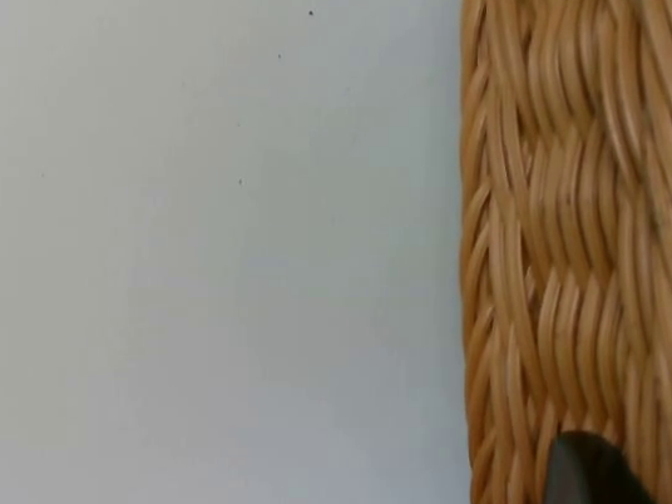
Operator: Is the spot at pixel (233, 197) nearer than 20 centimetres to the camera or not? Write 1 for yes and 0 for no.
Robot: 0
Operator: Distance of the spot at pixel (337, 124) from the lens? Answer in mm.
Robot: 299 millimetres from the camera.
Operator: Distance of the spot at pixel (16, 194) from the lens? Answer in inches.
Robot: The depth is 9.6 inches.
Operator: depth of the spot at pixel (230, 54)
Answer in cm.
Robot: Roughly 27.9 centimetres from the viewpoint.
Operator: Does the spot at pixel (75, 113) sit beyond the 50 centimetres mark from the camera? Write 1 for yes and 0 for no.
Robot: 0
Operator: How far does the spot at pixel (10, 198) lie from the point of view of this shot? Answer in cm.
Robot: About 24.4 centimetres.
